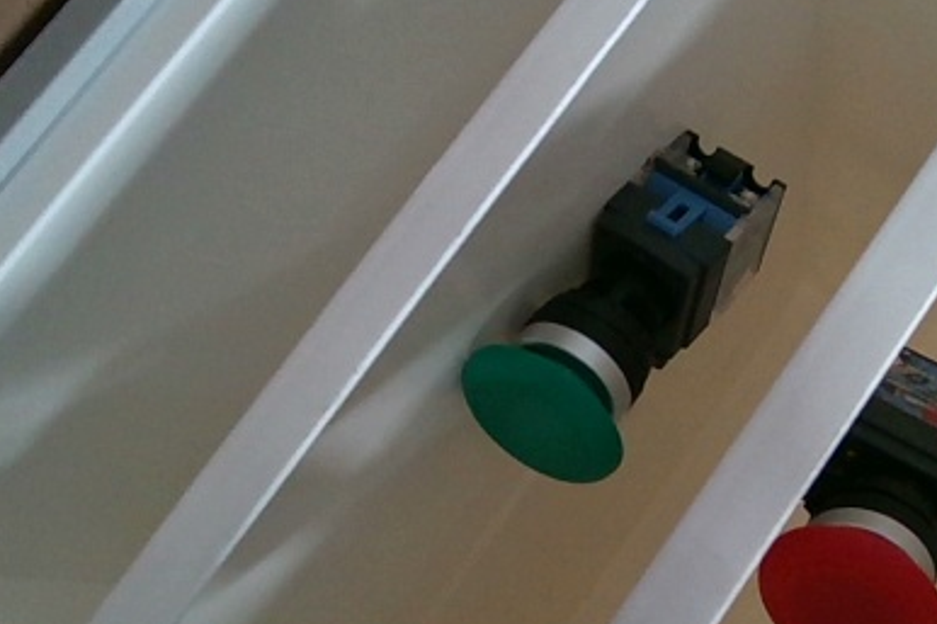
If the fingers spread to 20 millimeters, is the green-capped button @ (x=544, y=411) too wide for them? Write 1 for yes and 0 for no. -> 1
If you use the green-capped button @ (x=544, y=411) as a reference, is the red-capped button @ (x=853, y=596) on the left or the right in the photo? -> Right.
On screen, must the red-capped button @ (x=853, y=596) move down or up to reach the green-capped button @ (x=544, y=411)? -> Up.
